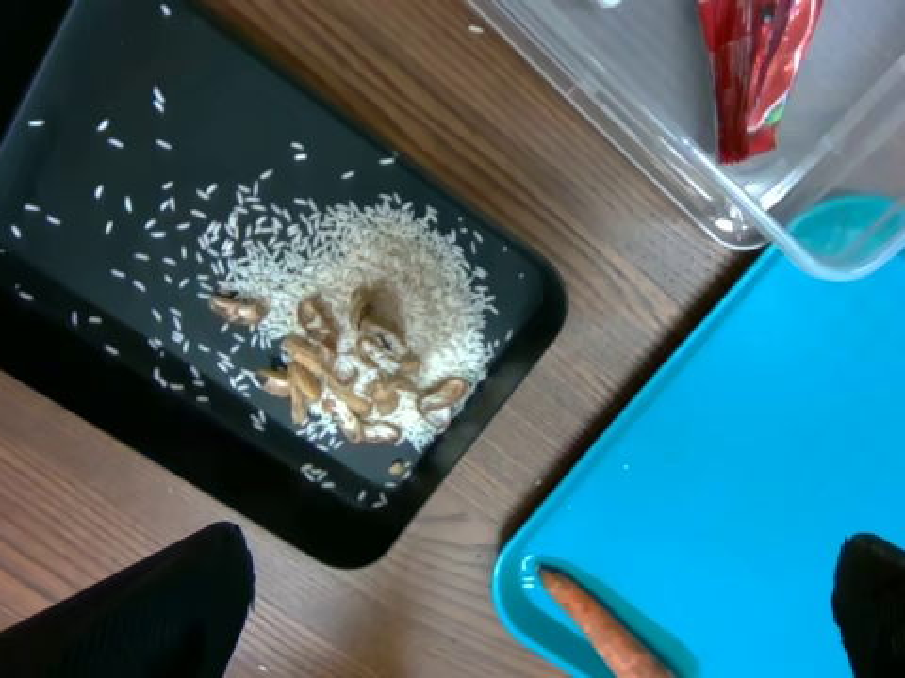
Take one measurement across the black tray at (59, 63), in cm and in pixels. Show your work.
Actual size ≈ 19.0 cm
Edge pixels: (78, 414), (309, 92)
Size in the image = sqrt((309 - 78)^2 + (414 - 92)^2) = 396 px
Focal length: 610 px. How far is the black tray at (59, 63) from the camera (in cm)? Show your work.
Distance from the camera = focal length * actual size / size in the image = 610 * 19.0 / 396 = 29.3 cm
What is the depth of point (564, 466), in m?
0.33
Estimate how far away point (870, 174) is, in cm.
29.2
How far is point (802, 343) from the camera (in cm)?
31.4
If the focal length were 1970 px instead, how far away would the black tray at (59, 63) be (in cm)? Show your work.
Distance from the camera = focal length * actual size / size in the image = 1970 * 19.0 / 396 = 94.5 cm
